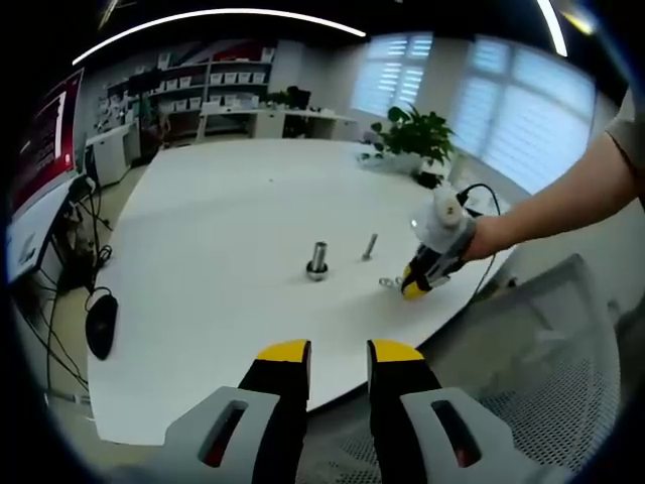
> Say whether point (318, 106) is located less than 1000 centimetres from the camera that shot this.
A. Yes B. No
A. Yes
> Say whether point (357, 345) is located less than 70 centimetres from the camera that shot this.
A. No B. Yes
B. Yes
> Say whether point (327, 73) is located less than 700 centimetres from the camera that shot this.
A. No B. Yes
B. Yes
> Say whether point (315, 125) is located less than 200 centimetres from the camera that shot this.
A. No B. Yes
A. No
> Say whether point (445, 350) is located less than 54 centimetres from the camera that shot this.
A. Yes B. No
A. Yes
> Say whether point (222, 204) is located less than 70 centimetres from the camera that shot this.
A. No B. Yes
B. Yes
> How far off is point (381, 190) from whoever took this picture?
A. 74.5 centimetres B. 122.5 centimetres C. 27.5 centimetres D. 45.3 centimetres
A. 74.5 centimetres
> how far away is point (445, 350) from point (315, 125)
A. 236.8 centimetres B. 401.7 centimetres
B. 401.7 centimetres
